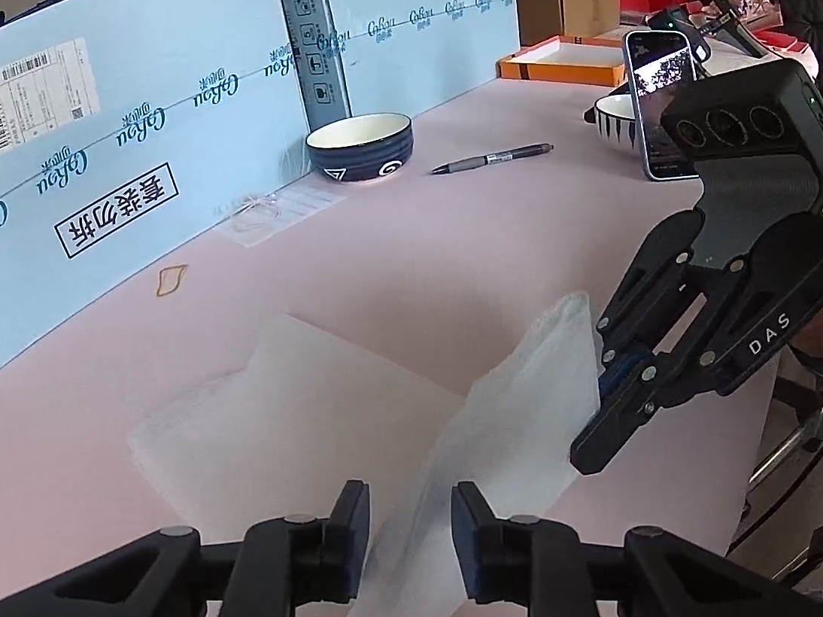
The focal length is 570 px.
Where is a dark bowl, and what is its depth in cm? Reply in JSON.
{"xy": [361, 147], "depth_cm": 51.9}
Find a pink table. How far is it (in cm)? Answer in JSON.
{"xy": [405, 263], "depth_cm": 43.3}
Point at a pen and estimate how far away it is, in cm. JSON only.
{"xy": [491, 159], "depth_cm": 55.7}
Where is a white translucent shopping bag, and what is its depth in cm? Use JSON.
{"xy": [284, 414], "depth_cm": 32.3}
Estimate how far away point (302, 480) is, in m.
0.283
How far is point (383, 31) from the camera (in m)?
0.629
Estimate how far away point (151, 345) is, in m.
0.406
